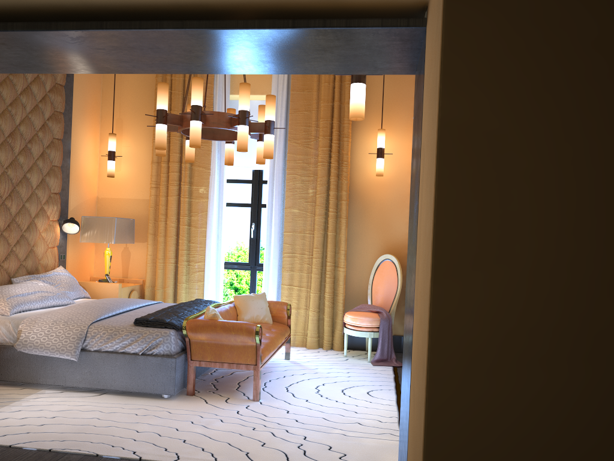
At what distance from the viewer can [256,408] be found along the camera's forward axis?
12.9 feet

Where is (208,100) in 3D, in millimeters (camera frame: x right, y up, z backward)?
(-1185, 1693, -6385)

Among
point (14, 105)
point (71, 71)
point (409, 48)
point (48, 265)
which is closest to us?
point (409, 48)

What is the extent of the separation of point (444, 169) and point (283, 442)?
238 cm

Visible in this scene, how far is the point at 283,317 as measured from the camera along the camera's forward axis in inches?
219

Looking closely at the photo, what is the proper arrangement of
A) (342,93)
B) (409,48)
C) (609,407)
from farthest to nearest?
1. (342,93)
2. (409,48)
3. (609,407)

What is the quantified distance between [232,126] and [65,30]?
211 centimetres

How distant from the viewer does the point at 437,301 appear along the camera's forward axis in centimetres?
149

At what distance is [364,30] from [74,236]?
5177mm

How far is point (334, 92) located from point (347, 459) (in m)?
4.28

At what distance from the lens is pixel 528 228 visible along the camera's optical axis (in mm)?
1462

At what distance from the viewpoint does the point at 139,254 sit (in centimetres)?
666

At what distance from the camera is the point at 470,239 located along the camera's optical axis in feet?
4.86

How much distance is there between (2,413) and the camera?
3.60 meters

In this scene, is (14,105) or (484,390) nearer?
(484,390)

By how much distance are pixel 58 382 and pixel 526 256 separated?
384 cm

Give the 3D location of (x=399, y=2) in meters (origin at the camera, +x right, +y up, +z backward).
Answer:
(0.36, 0.92, -2.04)

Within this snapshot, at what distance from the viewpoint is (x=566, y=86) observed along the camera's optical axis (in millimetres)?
1449

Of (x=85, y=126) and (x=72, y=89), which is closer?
(x=72, y=89)

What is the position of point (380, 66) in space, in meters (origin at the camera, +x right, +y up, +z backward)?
(0.35, 0.83, -2.52)

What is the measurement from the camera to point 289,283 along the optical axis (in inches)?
247

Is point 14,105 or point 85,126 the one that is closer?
point 14,105

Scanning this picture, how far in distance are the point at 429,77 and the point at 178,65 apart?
137cm
